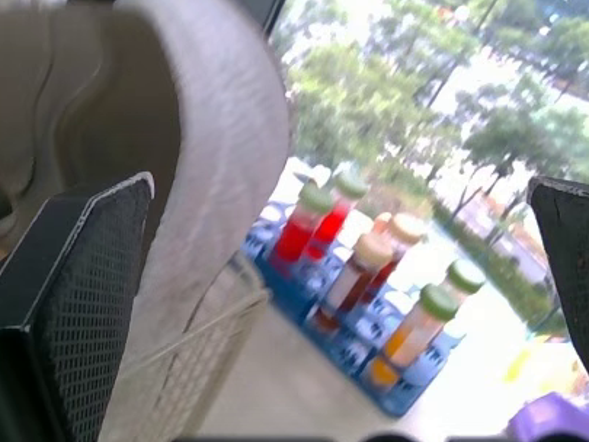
Q: Which is nearest the camera out of point (76, 330) and point (191, 202)?
A: Point (76, 330).
Q: how far away is point (565, 197) from point (86, 266)
Roughly is fine.
A: 74 mm.
Q: Tell me the distance from the viewpoint to point (86, 266). Roughly is fine.
A: 75 mm.
Q: Which is farther from the spot the photo was taken from, point (51, 169) or point (565, 197)?
A: Point (51, 169).
Q: Compute the norm of the vector from point (37, 231) to point (112, 381). Roughly is fine.
A: 26 mm.
Q: depth of point (37, 231)
Roughly is fine.
A: 74 mm.
Q: Is the gap between the camera and point (112, 381) smaller than 200 mm?
A: Yes.
